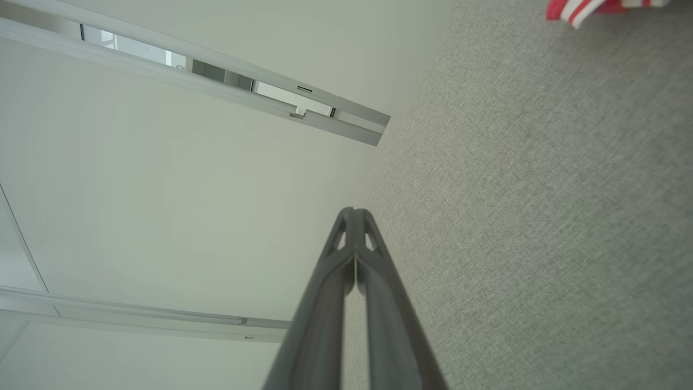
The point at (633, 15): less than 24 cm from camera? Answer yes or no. yes
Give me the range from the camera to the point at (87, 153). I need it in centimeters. 67.6 cm
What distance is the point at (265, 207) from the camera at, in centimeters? 84.7 cm
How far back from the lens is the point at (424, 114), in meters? 0.293 m
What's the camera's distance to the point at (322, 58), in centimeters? 61.2 cm
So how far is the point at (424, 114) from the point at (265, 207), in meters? 0.665 m
